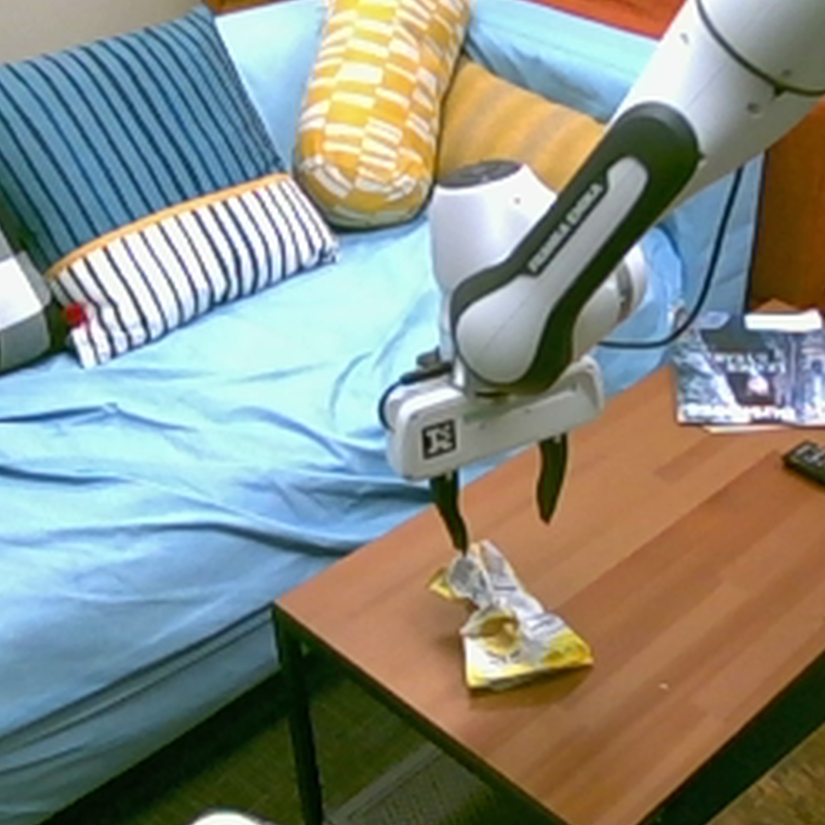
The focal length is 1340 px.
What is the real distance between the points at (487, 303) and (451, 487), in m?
0.260
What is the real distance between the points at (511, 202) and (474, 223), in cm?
3.2
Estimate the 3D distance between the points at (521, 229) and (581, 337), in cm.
11.3
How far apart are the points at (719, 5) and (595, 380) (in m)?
0.418
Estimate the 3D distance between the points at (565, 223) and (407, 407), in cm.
26.7
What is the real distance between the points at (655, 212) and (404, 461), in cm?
35.0
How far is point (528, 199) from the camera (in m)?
1.023
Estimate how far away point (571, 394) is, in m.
1.171
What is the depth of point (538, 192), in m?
1.032
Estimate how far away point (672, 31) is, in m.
0.858
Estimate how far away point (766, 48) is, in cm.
80.8
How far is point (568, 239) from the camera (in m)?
0.896
